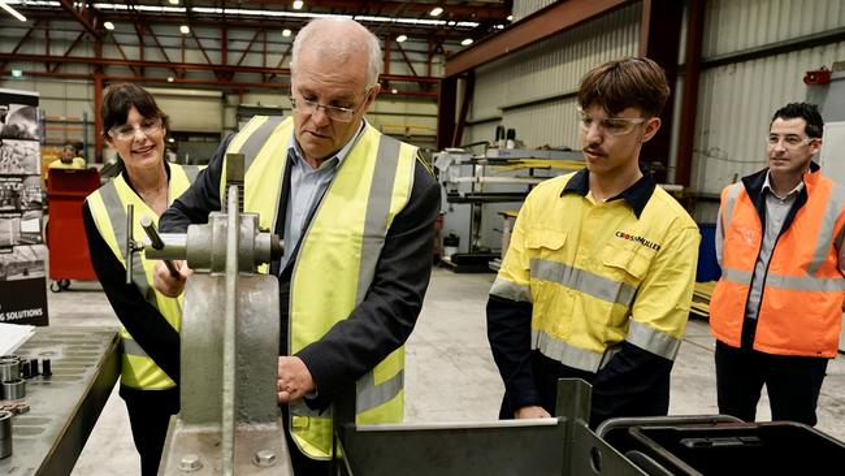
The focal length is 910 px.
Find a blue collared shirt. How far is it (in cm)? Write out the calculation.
Pixel: (308, 189)
Edge pixels: (280, 269), (362, 120)
Size in the image = sqrt((362 - 280)^2 + (269 - 120)^2) = 170 px
True size ≈ 33.2 cm
Distance from the camera = focal length * true size / size in the image = 910 * 33.2 / 170 = 177.7 cm
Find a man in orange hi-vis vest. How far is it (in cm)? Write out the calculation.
Pixel: (780, 275)
Edge pixels: (772, 418), (796, 103)
Size in the image = sqrt((796 - 772)^2 + (418 - 103)^2) = 316 px
True size ≈ 100.3 cm
Distance from the camera = focal length * true size / size in the image = 910 * 100.3 / 316 = 288.8 cm
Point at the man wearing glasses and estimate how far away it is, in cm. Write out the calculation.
Pixel: (597, 265)
Edge pixels: (553, 414), (636, 57)
Size in the image = sqrt((636 - 553)^2 + (414 - 57)^2) = 367 px
True size ≈ 81.4 cm
Distance from the camera = focal length * true size / size in the image = 910 * 81.4 / 367 = 201.8 cm
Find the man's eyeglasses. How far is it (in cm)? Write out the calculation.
Pixel: (326, 108)
Edge pixels: (291, 105), (359, 108)
Size in the image = sqrt((359 - 291)^2 + (108 - 105)^2) = 68 px
True size ≈ 12.5 cm
Distance from the camera = focal length * true size / size in the image = 910 * 12.5 / 68 = 167.3 cm
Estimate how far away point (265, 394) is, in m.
1.226
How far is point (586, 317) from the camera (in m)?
2.010
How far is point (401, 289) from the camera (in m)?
1.685
